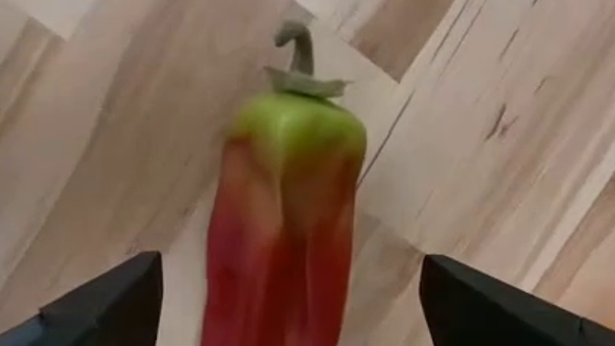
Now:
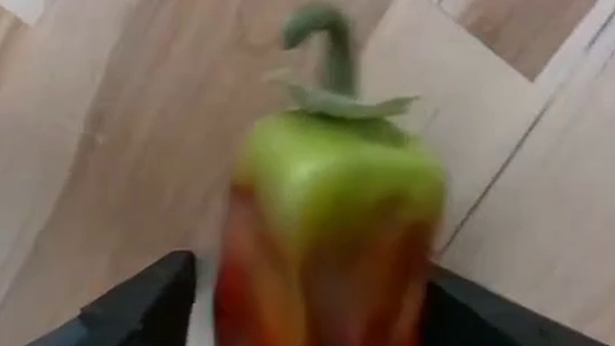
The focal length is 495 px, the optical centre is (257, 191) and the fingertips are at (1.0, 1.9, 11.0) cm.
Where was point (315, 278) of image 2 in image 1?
[289, 186]
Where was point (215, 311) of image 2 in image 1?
[208, 236]
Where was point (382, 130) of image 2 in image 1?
[327, 103]
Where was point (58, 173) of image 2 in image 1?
[79, 143]
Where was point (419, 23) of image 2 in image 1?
[325, 45]
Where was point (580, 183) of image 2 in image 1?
[435, 151]
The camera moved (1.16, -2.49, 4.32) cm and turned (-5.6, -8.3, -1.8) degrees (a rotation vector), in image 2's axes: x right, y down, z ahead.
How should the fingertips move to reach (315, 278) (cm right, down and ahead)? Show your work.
Match in image 1: (289, 186)
Lens distortion: small
Corrected for the turn = (289, 186) rotated by (5.6, 8.3, 1.8) degrees = (364, 139)
Shift in y = 139 - 278 = -139 px
Pixels from centre = 139 - 191 = -52 px
Depth = (focal length · move down - pixels from centre · move ahead) / shift = (495 · (-2.49) - (-52) · 4.32) / (-139) = (-1232.55 - (-224.64)) / (-139) = -1007.91 / (-139) = 7.3 cm
Right of the camera = (x - centre x) · depth / focal length = (315 - 257) · 7.3 / 495 = 0.9 cm
Down from the camera = (y - centre y) · depth / focal length = (278 - 191) · 7.3 / 495 = 1.3 cm
From the fingertips = (right, down, depth) - fingertips = (0.9, 1.3, 7.3) - (1.0, 1.9, 11.0) = (-0.1, -0.6, -3.7) cm
Between the fingers? no
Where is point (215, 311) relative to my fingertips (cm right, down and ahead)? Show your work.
Match in image 1: (208, 236)
Lens distortion: small
Corrected for the turn = (208, 236) rotated by (5.6, 8.3, 1.8) degrees = (279, 187)
Shift in y = 187 - 311 = -124 px
Pixels from centre = 187 - 191 = -4 px
Depth = (focal length · move down - pixels from centre · move ahead) / shift = (495 · (-2.49) - (-4) · 4.32) / (-124) = (-1232.55 - (-17.28)) / (-124) = -1215.27 / (-124) = 9.8 cm
Right of the camera = (x - centre x) · depth / focal length = (215 - 257) · 9.8 / 495 = -0.8 cm
Down from the camera = (y - centre y) · depth / focal length = (311 - 191) · 9.8 / 495 = 2.4 cm
From the fingertips = (right, down, depth) - fingertips = (-0.8, 2.4, 9.8) - (1.0, 1.9, 11.0) = (-1.8, 0.5, -1.2) cm
Between the fingers? yes
